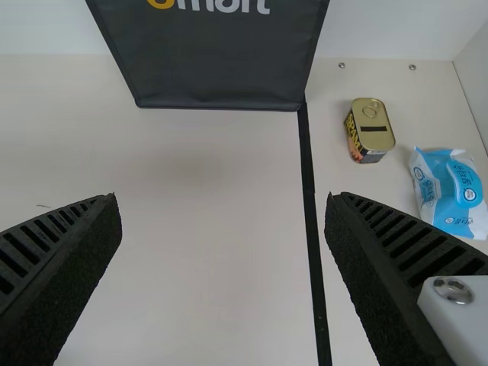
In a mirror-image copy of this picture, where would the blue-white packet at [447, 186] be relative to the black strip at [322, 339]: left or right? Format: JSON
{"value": "left"}
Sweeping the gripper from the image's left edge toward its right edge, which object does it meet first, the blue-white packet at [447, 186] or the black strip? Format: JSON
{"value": "the black strip"}
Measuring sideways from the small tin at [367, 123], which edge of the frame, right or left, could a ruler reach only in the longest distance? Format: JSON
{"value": "left"}
